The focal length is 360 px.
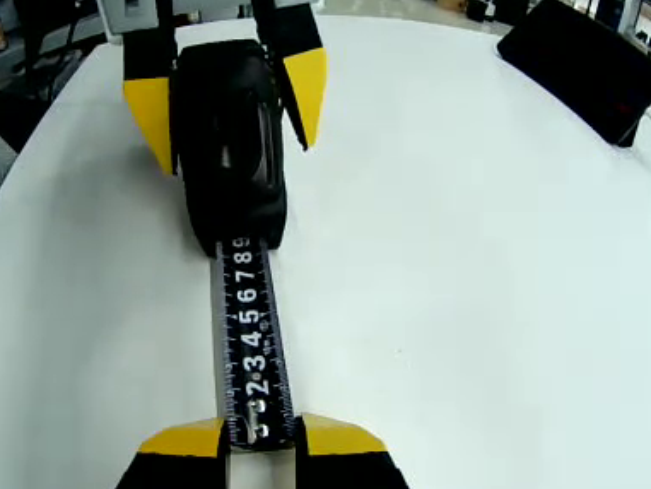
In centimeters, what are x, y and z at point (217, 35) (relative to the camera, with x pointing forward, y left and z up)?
(38.1, 12.1, 26.1)

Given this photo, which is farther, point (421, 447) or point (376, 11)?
point (376, 11)

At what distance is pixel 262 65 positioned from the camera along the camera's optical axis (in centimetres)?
13.3

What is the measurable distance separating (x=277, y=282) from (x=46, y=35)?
1.041m

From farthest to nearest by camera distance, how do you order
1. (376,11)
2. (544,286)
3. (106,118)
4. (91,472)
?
(376,11)
(106,118)
(544,286)
(91,472)

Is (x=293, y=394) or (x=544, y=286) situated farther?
(x=544, y=286)

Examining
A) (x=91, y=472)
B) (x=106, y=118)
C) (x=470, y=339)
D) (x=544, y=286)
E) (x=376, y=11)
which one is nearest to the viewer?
(x=91, y=472)

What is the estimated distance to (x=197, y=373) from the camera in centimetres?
13.1

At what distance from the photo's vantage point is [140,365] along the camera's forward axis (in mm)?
129

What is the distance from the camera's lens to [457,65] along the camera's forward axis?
1.216ft

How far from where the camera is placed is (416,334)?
0.505 feet

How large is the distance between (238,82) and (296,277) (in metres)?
0.089

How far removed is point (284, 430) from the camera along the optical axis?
0.371 feet

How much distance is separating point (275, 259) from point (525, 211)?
0.551ft

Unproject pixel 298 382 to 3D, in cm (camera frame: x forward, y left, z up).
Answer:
(13.5, 0.9, -5.4)

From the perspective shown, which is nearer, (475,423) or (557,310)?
(475,423)

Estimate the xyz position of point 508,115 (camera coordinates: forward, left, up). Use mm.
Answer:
(305, -182, 121)

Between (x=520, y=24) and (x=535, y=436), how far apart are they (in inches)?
20.70

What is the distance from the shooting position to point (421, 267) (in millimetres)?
178

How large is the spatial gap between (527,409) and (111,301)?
0.198 metres

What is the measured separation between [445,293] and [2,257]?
0.807ft

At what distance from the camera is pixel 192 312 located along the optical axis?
0.148m

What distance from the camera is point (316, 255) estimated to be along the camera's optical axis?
0.175 metres
